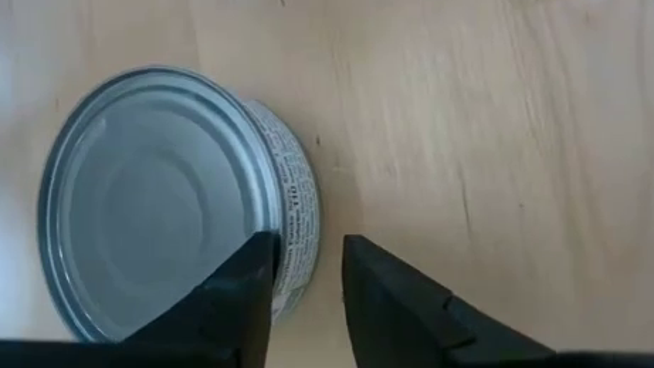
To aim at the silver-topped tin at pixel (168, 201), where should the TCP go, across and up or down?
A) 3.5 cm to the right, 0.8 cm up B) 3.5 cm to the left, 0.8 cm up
B

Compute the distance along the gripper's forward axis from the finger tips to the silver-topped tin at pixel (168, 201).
1.4 cm

